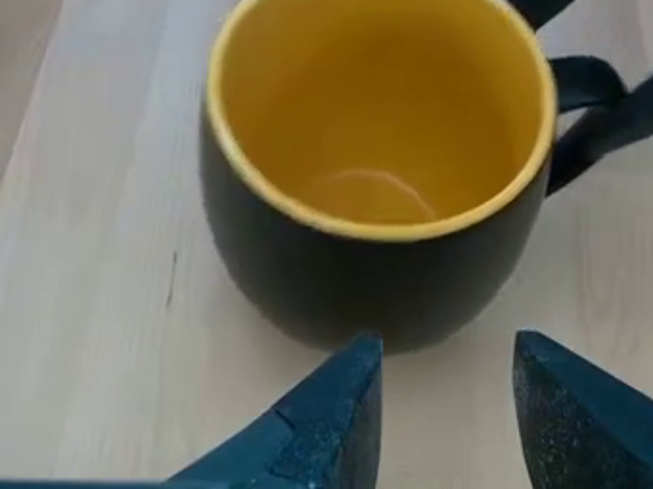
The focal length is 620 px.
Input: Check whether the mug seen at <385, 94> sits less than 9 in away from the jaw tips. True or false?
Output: True.
